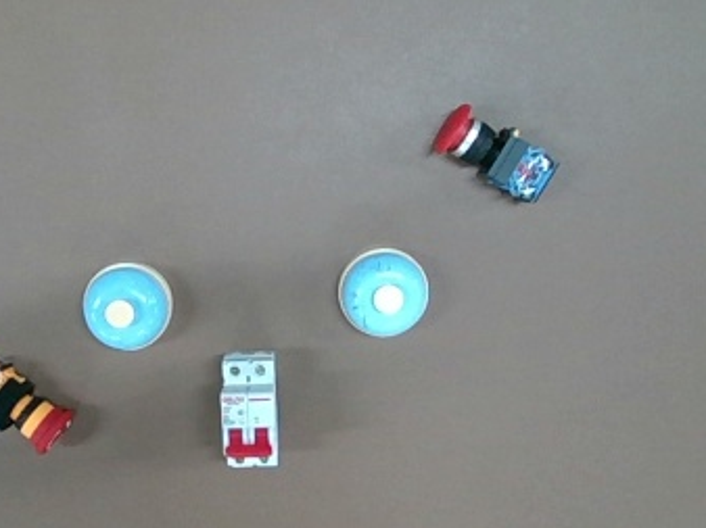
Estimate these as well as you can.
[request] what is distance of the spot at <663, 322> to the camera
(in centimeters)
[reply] About 61.2 cm.
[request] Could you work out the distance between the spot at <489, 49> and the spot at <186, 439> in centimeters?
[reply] About 35.9 cm.
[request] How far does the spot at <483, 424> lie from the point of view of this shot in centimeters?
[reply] About 61.3 cm.
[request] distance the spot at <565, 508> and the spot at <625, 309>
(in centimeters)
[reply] About 15.8 cm.
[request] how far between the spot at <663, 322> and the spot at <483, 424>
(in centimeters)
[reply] About 15.0 cm.
